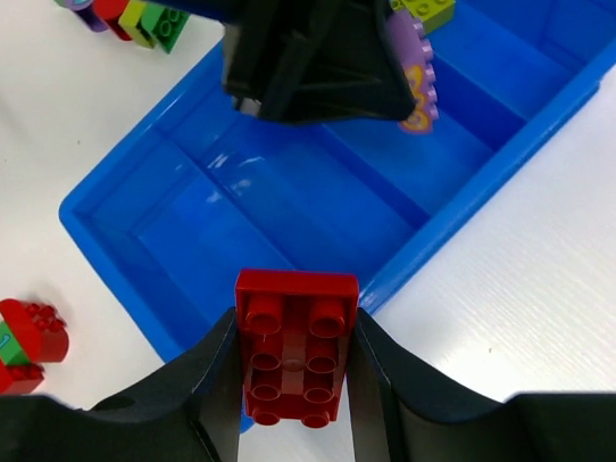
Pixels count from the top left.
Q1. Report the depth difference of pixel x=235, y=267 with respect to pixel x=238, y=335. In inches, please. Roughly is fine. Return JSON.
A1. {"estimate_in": 9}

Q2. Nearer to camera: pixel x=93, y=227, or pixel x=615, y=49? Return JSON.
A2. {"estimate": "pixel x=615, y=49"}

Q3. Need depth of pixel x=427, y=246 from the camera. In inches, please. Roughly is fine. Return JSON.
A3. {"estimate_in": 10}

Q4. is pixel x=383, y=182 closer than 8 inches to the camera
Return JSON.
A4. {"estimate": false}

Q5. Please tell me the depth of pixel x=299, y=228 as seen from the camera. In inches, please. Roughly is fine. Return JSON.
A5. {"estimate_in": 14}

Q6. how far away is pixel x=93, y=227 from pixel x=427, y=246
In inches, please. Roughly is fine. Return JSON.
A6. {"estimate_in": 9}

